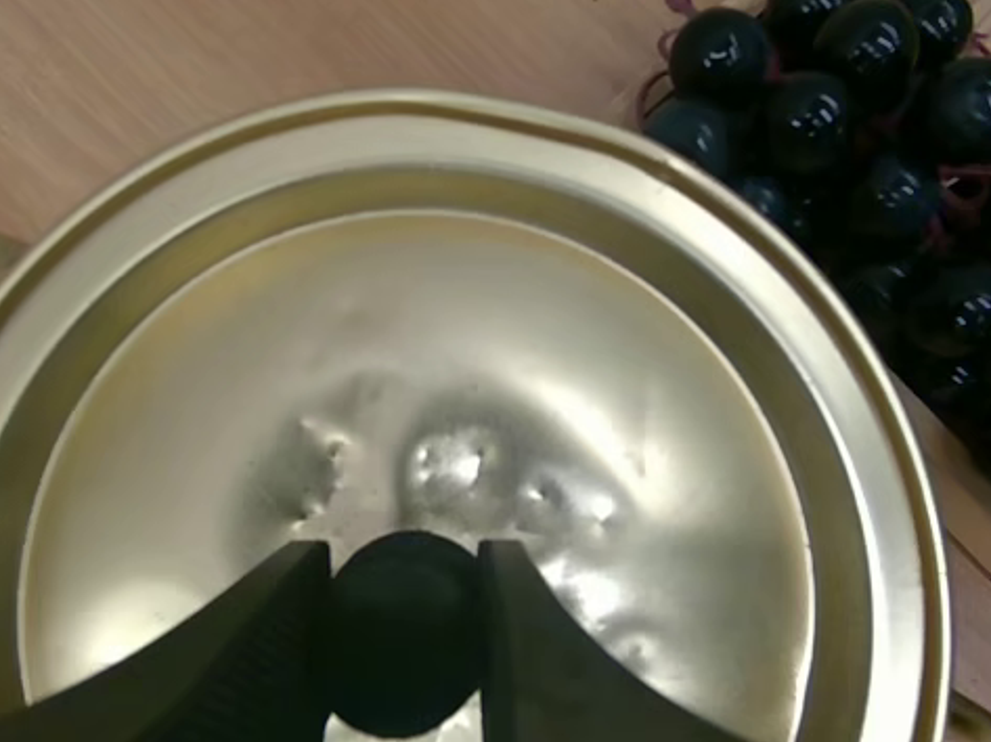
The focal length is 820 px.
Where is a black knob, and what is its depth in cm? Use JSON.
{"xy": [405, 600], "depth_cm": 11.8}
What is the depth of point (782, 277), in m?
0.136
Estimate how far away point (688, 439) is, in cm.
13.9
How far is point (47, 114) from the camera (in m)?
0.216
